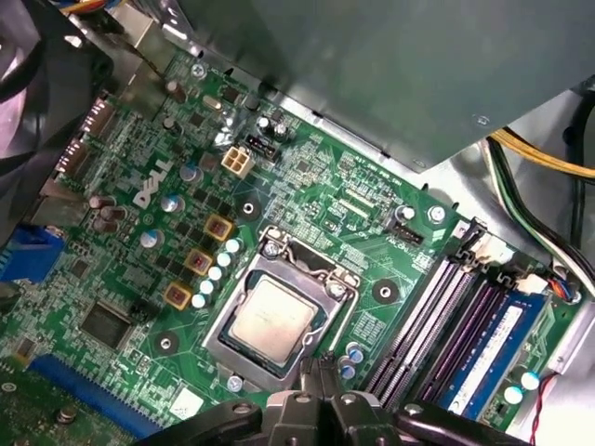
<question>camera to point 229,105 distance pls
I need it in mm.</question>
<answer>178 mm, roughly.</answer>
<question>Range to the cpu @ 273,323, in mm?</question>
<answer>The depth is 168 mm.</answer>
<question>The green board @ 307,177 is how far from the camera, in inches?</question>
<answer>Looks like 6.9 in.</answer>
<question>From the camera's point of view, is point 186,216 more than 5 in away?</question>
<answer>Yes.</answer>
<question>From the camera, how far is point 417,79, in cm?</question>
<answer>10.7 cm, roughly.</answer>
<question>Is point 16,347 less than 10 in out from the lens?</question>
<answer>Yes.</answer>
